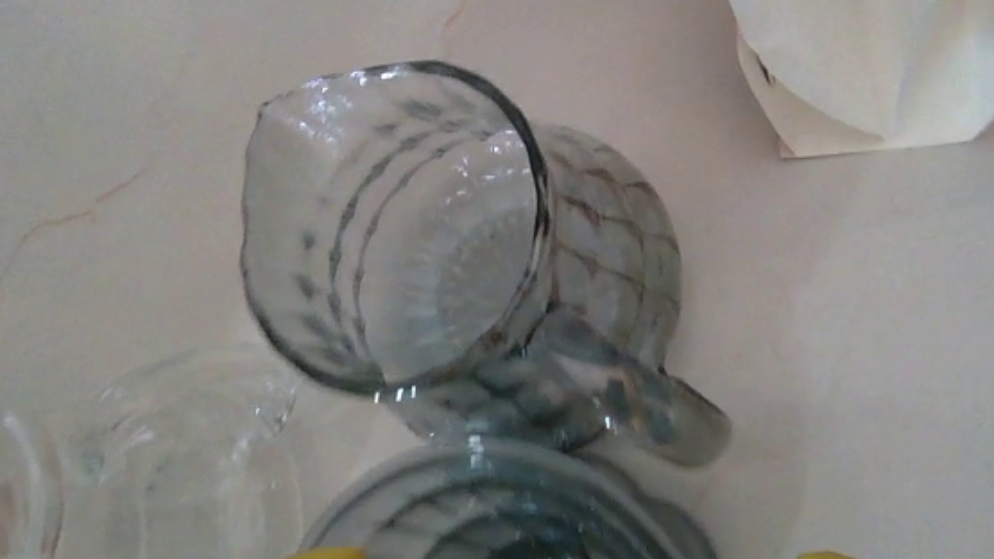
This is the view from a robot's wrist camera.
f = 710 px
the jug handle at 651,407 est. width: 1.5 centimetres.
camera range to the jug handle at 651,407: 14.9 centimetres.
